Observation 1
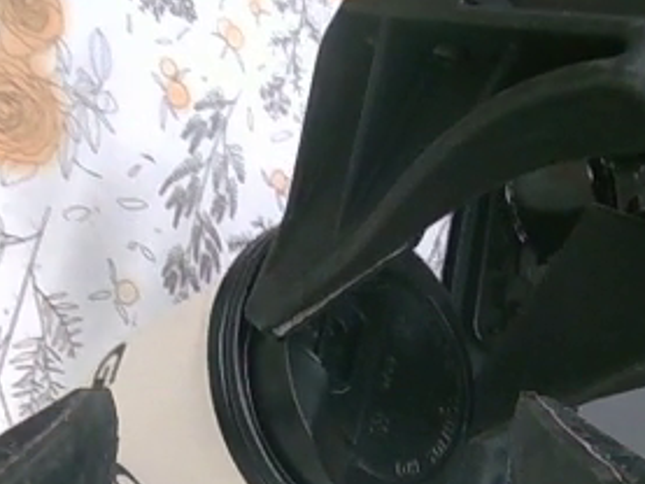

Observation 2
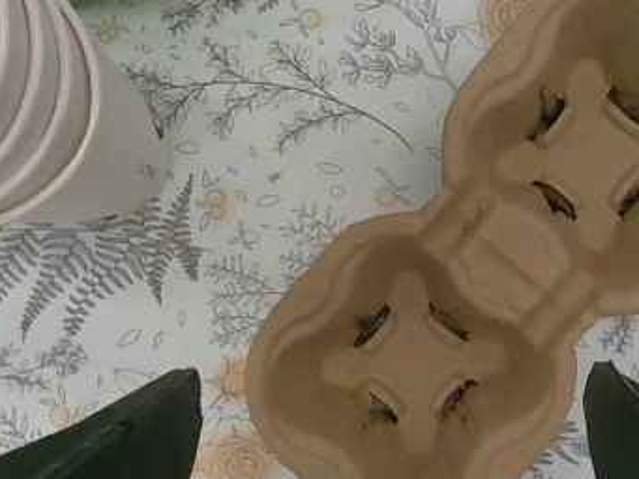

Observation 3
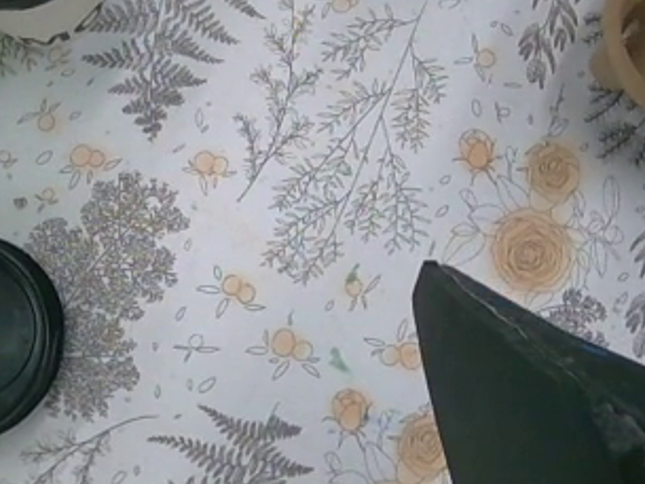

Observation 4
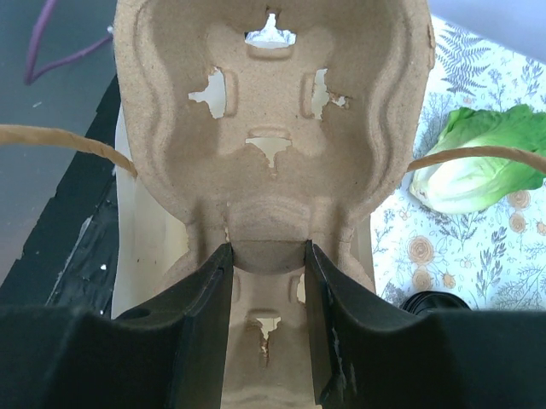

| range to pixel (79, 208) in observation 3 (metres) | 0.390 |
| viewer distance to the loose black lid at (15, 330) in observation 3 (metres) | 0.352 |
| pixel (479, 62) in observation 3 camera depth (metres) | 0.424 |
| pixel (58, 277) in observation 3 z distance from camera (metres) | 0.387 |
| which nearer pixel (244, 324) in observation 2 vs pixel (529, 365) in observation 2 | pixel (529, 365) in observation 2 |
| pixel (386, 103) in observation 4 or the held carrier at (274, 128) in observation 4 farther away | held carrier at (274, 128) in observation 4 |
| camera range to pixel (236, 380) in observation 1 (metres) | 0.223 |
